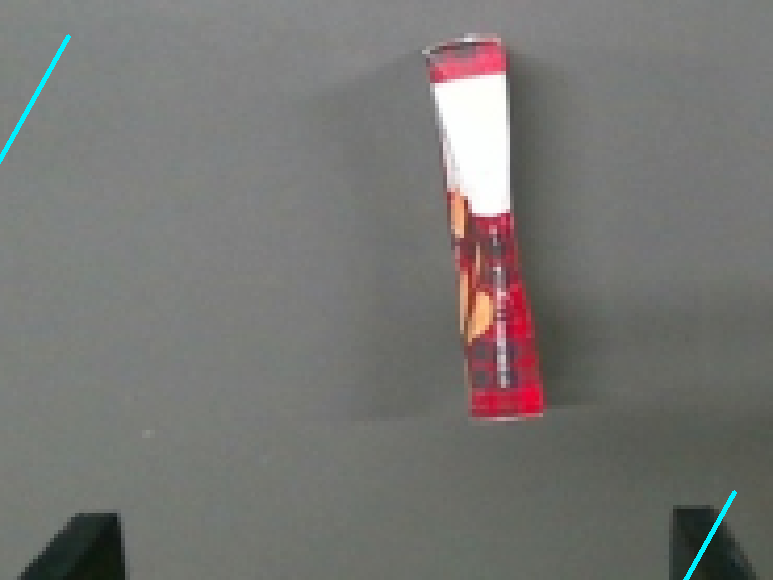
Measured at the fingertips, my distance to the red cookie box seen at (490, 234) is 34.3 cm.
